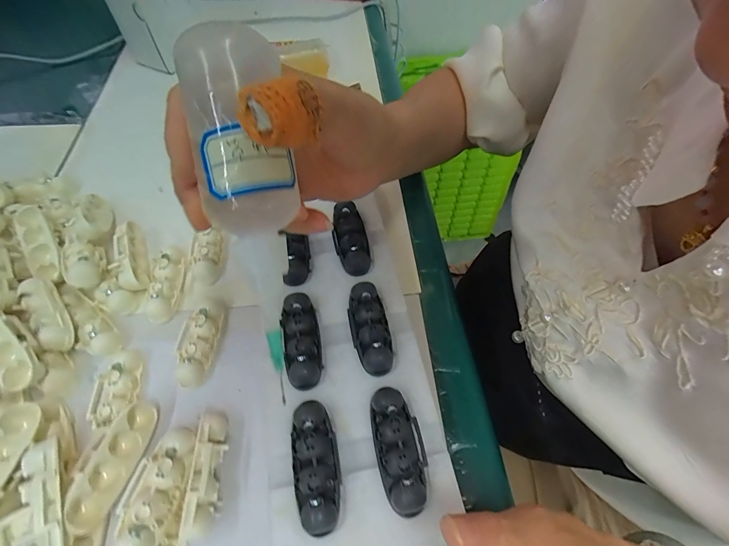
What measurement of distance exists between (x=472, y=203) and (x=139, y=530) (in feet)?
4.003

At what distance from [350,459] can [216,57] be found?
54.9 cm

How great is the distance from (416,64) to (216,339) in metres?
0.862

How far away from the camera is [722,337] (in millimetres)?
181

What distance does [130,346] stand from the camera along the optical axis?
25.0 cm

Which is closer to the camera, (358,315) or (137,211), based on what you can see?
(358,315)

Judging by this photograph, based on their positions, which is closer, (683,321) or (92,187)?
(683,321)

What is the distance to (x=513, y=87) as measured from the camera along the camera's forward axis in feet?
0.960

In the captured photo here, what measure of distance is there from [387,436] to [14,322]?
0.240 m

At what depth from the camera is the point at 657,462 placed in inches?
8.08

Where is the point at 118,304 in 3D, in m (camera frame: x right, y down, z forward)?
(-0.178, 0.023, 0.261)

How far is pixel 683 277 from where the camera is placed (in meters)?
0.186

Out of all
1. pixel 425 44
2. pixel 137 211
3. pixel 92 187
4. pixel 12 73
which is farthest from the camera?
pixel 425 44

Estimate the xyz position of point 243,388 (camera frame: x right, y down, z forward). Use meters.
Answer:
(-0.080, 0.076, 0.239)

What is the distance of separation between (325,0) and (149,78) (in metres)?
0.279

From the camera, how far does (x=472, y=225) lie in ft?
4.331

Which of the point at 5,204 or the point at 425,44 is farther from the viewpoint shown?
the point at 425,44

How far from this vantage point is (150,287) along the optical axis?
0.264m

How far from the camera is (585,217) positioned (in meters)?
0.236

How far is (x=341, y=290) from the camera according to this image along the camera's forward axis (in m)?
0.258

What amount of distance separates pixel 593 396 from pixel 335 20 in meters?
0.540

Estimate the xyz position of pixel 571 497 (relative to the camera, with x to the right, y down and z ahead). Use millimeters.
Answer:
(183, 199, 319)

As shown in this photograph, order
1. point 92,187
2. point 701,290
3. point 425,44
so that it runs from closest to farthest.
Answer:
1. point 701,290
2. point 92,187
3. point 425,44
